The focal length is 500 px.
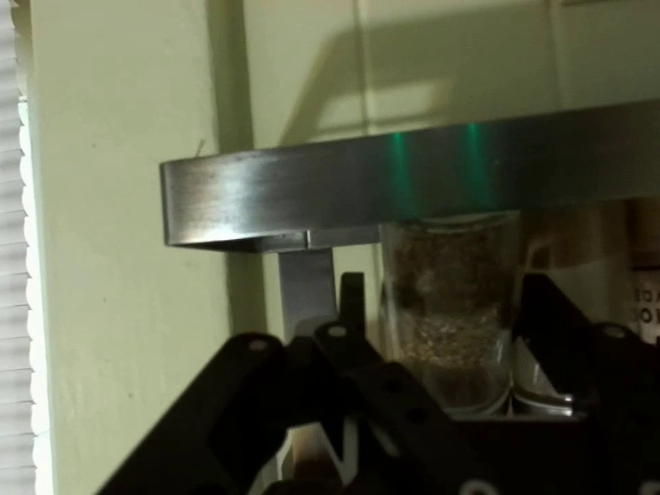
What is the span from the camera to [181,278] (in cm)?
21.9

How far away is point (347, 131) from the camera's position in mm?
229

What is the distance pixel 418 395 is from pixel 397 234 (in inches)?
2.74

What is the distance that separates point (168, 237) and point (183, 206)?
10 millimetres

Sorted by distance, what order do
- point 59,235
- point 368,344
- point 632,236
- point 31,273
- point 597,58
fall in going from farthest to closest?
point 31,273
point 59,235
point 597,58
point 632,236
point 368,344

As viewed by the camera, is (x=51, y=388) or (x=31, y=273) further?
(x=31, y=273)

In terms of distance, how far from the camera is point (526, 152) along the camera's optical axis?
0.434 feet

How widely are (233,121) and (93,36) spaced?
3.01 inches

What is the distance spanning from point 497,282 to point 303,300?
97 mm

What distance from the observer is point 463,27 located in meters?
0.221

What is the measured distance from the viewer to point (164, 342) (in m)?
0.219

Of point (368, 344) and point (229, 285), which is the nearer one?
point (368, 344)

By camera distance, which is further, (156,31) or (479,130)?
(156,31)

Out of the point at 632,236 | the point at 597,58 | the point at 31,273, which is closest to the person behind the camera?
the point at 632,236

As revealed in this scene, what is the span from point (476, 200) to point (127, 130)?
16.4 centimetres

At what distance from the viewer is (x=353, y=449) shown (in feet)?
0.344

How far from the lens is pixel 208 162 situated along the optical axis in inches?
5.82

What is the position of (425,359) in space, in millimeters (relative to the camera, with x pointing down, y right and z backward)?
(37, 31, -163)

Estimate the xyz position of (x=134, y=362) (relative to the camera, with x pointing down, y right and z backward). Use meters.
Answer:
(0.050, -0.084, -0.222)

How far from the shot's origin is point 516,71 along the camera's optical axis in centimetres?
21.6

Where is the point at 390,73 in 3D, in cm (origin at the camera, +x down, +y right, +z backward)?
(-7.8, 2.7, -22.6)

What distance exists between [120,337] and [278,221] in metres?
0.121

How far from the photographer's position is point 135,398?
0.724 ft
